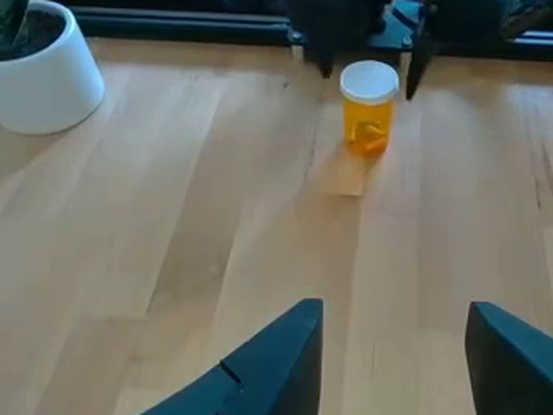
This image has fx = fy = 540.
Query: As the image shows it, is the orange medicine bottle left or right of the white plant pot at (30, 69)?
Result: right
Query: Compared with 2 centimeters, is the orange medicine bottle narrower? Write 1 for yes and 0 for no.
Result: 0
